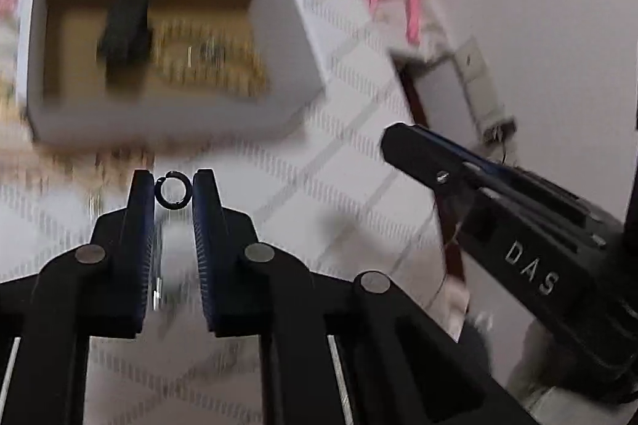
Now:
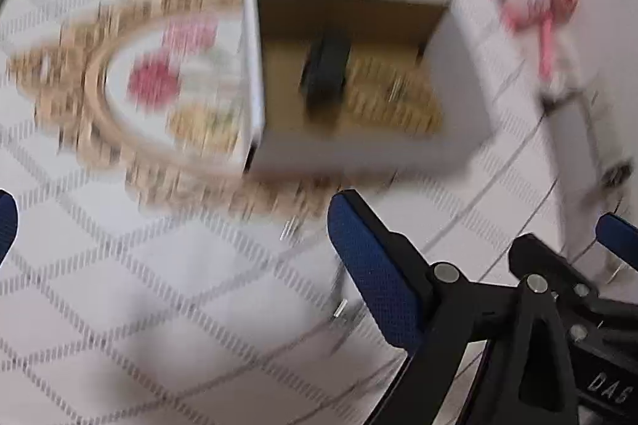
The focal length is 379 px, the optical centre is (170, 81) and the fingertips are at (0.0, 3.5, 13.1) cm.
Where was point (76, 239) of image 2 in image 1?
out of view
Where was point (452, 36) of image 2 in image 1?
out of view
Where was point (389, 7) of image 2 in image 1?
out of view
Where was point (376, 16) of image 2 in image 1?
out of view
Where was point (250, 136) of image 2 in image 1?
[21, 105]
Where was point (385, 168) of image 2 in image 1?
[197, 134]
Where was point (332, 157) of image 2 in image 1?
[133, 125]
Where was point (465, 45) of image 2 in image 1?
out of view
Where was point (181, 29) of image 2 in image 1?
out of view
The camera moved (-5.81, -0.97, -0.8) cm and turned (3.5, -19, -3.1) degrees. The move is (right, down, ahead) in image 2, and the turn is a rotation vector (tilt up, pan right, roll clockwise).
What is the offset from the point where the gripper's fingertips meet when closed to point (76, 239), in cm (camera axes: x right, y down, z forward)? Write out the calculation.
In image 1: out of view, so can't triangulate
Estimated depth ≈ 23.6 cm
Right of the camera ≈ -6.4 cm
Down from the camera ≈ 10.7 cm
From the fingertips = (right, down, depth) − fingertips = (-6.4, 10.7, 23.6) − (0.0, 3.5, 13.1) = (-6.4, 7.2, 10.5) cm
Between the fingers? no
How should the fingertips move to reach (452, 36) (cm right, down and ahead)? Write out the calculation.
In image 1: out of view, so can't triangulate
Estimated depth ≈ 23.4 cm
Right of the camera ≈ 22.1 cm
Down from the camera ≈ -3.5 cm
From the fingertips = (right, down, depth) − fingertips = (22.1, -3.5, 23.4) − (0.0, 3.5, 13.1) = (22.1, -7.0, 10.3) cm
Between the fingers? no
